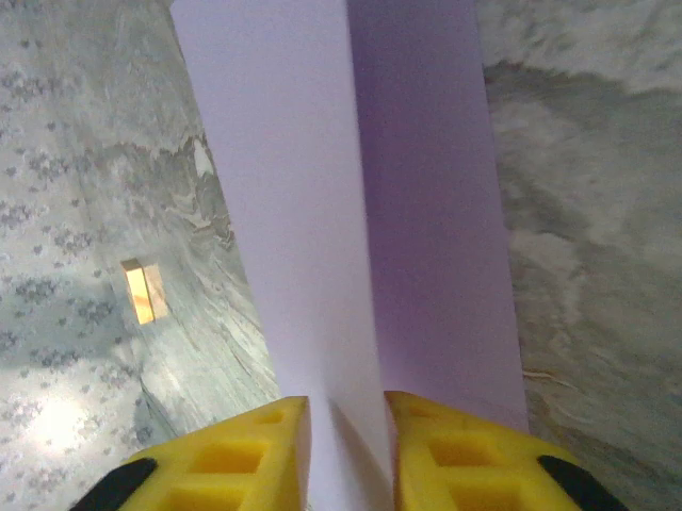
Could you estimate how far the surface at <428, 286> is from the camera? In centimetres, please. 9.3 cm.
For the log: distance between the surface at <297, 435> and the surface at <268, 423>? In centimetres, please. 0.6 cm.
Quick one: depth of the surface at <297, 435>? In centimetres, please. 7.6 cm.
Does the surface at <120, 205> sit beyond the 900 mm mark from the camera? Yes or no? No.
